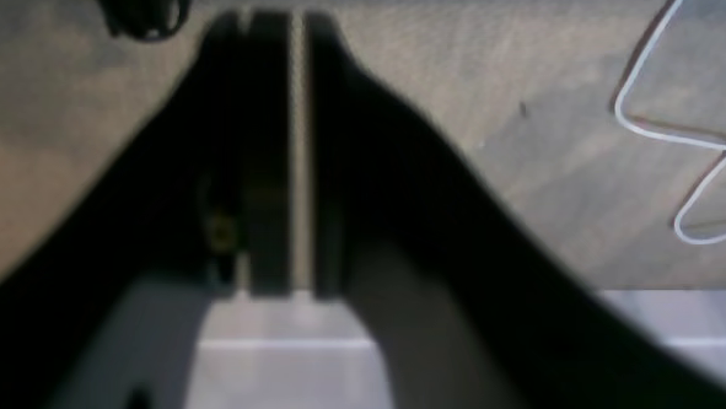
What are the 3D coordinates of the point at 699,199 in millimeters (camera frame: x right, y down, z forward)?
(529, -13, 1136)

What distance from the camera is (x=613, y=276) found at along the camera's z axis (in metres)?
1.285

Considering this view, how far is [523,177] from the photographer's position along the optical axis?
3.400 ft

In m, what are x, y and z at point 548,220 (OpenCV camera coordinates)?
(0.291, 0.021, 1.126)

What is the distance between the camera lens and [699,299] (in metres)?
1.359

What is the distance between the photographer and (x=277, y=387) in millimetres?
1092

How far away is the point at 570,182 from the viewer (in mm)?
1060

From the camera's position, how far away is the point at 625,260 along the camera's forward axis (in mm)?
1246

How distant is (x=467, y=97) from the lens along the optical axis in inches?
35.30

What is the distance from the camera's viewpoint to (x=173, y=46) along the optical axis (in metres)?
0.751

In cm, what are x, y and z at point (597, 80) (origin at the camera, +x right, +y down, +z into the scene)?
(30.3, -16.5, 90.2)

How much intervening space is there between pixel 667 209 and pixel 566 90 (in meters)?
0.352

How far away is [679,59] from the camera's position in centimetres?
89.2

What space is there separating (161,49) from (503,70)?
42.9 cm
